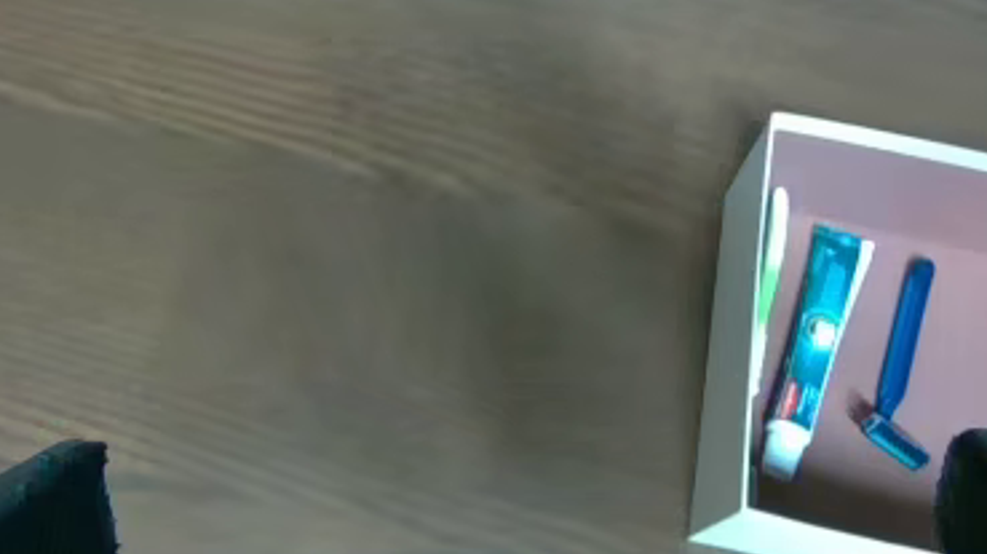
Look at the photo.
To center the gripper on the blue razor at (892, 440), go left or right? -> Right, I think.
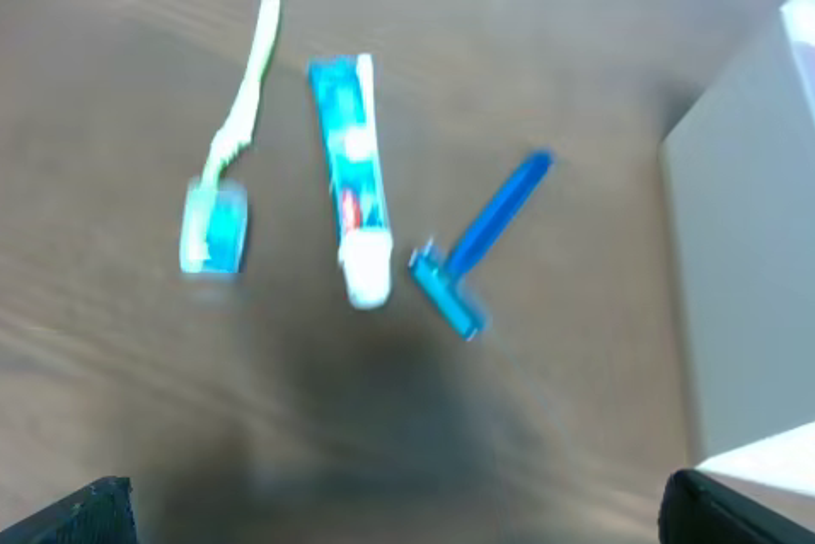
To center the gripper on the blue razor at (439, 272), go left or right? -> Right, I think.
